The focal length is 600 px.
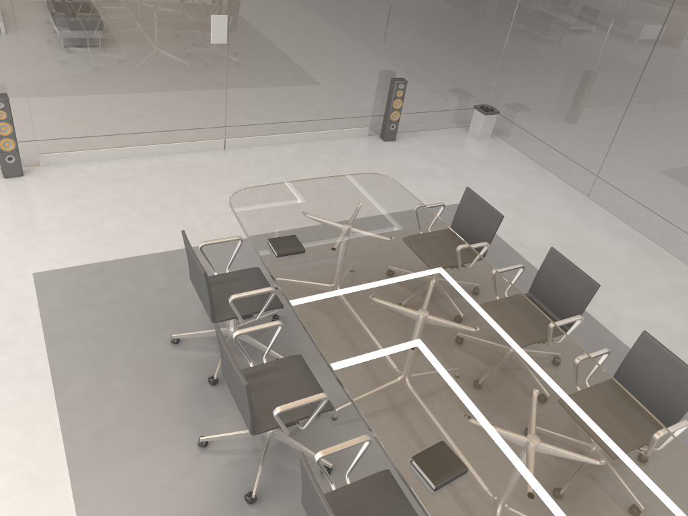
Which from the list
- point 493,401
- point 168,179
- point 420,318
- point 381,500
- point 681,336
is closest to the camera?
point 381,500

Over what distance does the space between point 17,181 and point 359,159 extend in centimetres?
324

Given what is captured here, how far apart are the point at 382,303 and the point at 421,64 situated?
4186 mm

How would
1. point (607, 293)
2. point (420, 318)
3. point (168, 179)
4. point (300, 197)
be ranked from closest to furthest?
point (420, 318) → point (300, 197) → point (607, 293) → point (168, 179)

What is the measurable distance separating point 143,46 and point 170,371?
9.94ft

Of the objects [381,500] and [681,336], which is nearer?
[381,500]

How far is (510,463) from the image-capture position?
2.56m

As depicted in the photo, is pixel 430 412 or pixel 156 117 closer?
pixel 430 412

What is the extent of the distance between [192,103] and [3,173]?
174 cm

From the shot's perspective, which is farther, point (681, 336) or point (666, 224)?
point (666, 224)

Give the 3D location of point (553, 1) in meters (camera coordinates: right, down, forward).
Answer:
(2.24, -2.74, 6.37)

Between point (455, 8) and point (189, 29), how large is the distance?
9.56 ft

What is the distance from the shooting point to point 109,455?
3113 millimetres

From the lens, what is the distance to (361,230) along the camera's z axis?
12.8ft

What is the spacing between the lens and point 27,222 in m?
4.65

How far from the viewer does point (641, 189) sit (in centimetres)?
584

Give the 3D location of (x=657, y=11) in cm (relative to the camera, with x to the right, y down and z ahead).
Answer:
(284, -223, 540)

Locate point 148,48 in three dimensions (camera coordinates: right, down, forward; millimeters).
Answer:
(-1706, -1823, 5189)

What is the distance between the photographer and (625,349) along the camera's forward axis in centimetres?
442

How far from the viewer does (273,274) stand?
133 inches

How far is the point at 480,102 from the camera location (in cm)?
742

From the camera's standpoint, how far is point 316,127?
6.48 meters

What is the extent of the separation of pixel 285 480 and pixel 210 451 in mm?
438
